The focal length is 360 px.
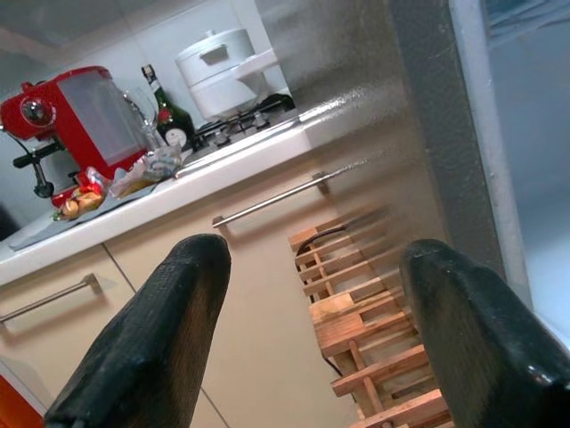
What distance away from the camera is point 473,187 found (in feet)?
0.466

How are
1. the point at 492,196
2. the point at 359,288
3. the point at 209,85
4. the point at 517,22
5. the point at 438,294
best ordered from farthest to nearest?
the point at 209,85, the point at 359,288, the point at 517,22, the point at 492,196, the point at 438,294

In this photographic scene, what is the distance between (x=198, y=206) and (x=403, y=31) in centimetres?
51.7

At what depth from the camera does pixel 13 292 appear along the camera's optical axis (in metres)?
0.619

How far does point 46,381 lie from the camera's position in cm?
69.2

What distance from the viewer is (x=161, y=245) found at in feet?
2.031

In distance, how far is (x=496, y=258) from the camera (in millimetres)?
157

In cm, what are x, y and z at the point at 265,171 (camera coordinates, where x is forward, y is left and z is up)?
(58.8, 3.5, 7.0)

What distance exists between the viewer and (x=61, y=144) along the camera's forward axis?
2.949 feet

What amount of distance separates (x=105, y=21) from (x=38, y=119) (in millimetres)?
324

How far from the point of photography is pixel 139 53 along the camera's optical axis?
976 millimetres

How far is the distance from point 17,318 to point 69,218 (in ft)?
0.643

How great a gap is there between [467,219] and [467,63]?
61 mm

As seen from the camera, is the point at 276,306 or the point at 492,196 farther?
the point at 276,306

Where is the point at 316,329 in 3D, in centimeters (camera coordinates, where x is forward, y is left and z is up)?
(38.2, -3.1, -12.1)

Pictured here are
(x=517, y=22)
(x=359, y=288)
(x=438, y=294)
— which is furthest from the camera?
(x=359, y=288)

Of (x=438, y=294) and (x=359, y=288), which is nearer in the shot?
(x=438, y=294)

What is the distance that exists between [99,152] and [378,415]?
2.827 ft

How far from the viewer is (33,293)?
625 mm

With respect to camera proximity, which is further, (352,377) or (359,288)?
(359,288)

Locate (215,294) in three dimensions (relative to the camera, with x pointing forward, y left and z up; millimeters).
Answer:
(91, 18, -20)

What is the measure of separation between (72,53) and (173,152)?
564 mm

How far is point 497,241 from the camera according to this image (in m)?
0.153
